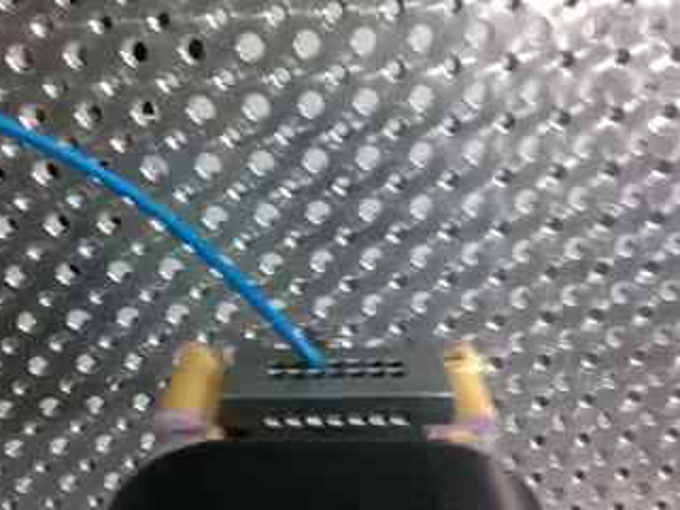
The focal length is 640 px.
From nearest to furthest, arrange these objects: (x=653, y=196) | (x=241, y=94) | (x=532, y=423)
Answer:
(x=241, y=94) < (x=653, y=196) < (x=532, y=423)

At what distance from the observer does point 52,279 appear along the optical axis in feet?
0.836

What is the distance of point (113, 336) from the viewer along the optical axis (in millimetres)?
265

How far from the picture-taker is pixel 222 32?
0.768ft

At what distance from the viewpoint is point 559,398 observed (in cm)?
29.3

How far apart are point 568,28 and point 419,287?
0.113 metres

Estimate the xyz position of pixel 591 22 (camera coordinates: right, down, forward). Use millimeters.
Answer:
(92, -85, 240)

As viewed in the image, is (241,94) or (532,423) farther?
(532,423)

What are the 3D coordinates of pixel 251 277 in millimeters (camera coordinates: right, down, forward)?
(-37, 9, 266)

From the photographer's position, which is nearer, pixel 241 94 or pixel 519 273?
pixel 241 94

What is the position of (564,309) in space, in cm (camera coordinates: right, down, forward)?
(9.6, 2.3, 27.8)

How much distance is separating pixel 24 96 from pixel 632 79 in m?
0.226

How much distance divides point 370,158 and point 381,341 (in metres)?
0.081

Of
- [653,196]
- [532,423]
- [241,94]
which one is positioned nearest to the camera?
[241,94]

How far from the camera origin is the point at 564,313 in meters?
0.279

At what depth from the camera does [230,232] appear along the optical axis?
259 millimetres

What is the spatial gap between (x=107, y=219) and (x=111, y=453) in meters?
0.106

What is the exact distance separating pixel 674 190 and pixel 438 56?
0.110 m

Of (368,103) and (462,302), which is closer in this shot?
(368,103)

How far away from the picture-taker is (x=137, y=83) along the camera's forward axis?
0.775ft

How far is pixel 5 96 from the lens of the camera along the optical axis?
0.234 metres

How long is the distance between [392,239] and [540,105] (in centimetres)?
7.6

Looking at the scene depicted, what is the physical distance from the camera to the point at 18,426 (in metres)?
0.274
